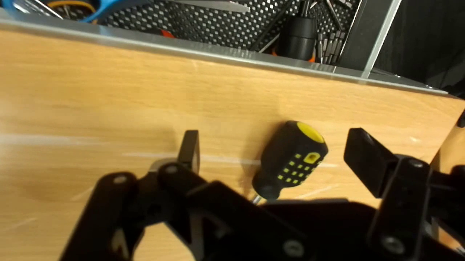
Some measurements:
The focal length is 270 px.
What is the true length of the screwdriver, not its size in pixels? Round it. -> 7 centimeters.
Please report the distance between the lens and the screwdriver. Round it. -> 19 centimeters.
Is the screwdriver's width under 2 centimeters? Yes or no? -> No.
